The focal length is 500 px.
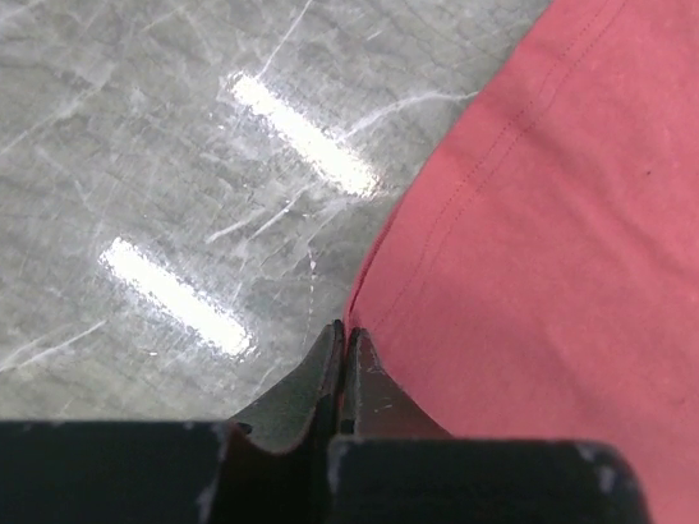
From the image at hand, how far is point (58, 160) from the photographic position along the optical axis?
0.182 m

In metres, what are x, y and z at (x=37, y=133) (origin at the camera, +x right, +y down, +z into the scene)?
(-0.110, -0.045, 0.181)

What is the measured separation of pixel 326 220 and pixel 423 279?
0.044 meters

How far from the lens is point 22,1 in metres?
0.178

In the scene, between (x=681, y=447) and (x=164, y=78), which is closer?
(x=164, y=78)

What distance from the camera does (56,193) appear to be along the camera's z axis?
183 mm

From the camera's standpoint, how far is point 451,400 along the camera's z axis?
19.6 centimetres

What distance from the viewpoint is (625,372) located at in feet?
0.651

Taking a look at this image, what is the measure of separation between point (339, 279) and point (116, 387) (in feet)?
0.305

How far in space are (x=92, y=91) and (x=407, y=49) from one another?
113 mm

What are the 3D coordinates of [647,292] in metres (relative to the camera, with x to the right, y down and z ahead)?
(0.120, 0.012, 0.196)

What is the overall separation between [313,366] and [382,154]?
0.102m

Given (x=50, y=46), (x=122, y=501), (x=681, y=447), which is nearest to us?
(x=122, y=501)

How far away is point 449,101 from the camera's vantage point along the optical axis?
0.186 metres

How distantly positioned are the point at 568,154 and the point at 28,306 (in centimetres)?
20.9

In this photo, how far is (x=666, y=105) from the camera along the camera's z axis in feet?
0.624

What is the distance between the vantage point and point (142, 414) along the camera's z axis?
0.190 m

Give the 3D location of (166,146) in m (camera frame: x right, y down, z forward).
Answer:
(-0.066, -0.041, 0.183)

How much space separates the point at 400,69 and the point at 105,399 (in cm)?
16.5

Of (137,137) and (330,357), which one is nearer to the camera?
(330,357)

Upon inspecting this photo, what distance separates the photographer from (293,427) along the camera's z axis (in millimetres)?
76

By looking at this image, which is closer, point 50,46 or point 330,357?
point 330,357

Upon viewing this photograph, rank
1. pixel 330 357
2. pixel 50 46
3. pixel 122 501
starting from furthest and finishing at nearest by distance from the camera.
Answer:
pixel 50 46
pixel 330 357
pixel 122 501
